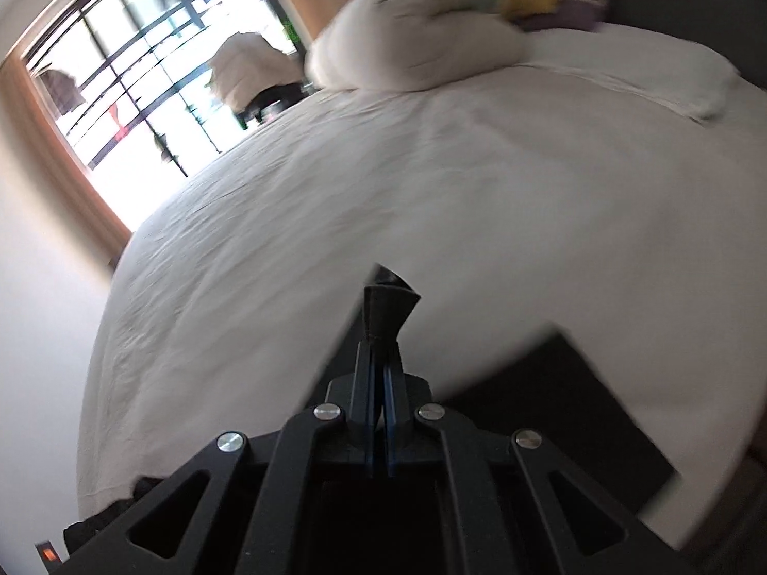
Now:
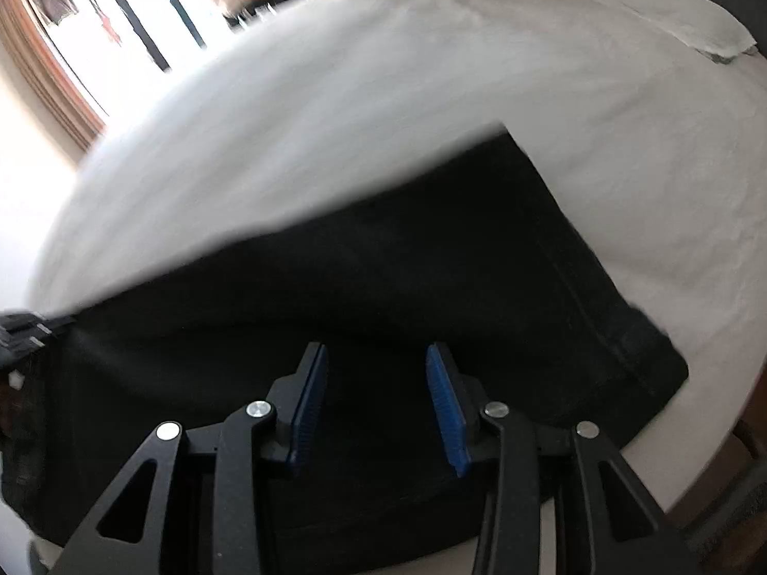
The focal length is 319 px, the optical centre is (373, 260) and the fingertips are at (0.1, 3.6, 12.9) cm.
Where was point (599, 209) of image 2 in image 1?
[634, 368]
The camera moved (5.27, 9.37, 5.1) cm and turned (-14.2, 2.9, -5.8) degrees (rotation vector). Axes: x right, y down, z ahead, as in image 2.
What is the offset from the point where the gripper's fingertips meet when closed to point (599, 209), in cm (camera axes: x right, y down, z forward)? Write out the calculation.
Same point in image 1: (634, 368)
Lens distortion: too large to triangulate
Depth by eye ≈ 16.1 cm
Right of the camera ≈ 14.2 cm
Down from the camera ≈ -3.2 cm
From the fingertips = (right, down, depth) - fingertips = (14.2, -3.2, 16.1) - (0.1, 3.6, 12.9) = (14.1, -6.8, 3.2) cm
Would closing now pinch that exact spot? no
